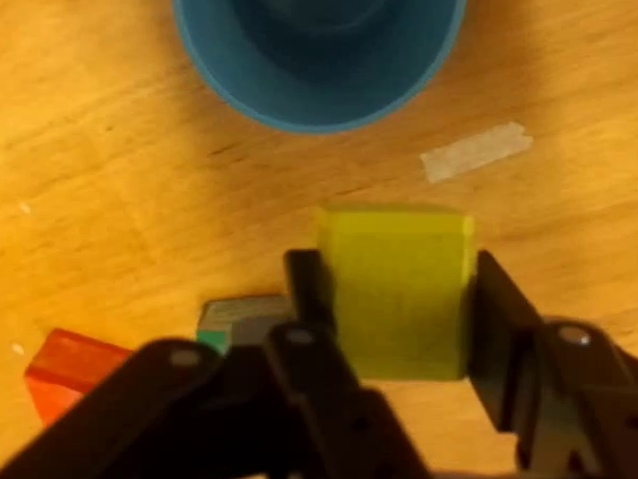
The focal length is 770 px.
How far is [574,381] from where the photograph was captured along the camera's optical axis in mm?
116

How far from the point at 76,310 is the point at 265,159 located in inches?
4.28

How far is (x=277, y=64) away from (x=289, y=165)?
53mm

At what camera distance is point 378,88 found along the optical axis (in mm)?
224

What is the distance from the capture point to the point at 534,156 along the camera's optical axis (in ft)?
0.965

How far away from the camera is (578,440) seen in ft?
0.338

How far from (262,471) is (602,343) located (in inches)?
2.30

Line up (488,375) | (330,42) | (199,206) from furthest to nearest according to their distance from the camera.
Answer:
1. (199,206)
2. (330,42)
3. (488,375)

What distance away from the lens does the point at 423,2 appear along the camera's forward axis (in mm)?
237

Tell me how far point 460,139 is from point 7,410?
0.237 m

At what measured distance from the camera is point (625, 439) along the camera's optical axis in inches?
3.79

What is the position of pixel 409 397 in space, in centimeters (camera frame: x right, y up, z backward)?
(3.9, -6.8, -33.9)

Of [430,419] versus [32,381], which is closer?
[32,381]

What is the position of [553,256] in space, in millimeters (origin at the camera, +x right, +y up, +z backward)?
(91, -7, -309)

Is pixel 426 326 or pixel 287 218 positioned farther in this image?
pixel 287 218

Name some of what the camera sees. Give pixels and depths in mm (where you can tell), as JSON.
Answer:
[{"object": "green block", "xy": [242, 317]}, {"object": "small yellow block", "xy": [400, 314], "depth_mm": 153}]

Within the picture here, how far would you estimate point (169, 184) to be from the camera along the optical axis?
1.002ft

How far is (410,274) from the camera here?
0.152 meters
